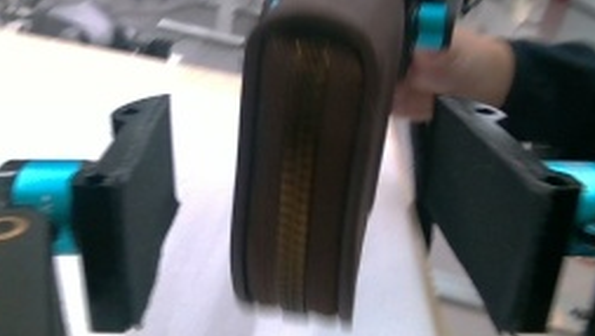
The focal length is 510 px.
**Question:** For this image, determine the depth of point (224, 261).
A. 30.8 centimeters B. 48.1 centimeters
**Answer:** A

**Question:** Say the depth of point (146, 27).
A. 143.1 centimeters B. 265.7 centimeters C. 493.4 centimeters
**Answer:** B

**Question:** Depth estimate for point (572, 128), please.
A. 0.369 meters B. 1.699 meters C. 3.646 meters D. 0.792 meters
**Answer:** A

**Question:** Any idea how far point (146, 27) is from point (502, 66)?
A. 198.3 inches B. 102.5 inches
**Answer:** B

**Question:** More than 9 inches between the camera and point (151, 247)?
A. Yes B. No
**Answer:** B

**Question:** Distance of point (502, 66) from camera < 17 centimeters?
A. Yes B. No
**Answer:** B

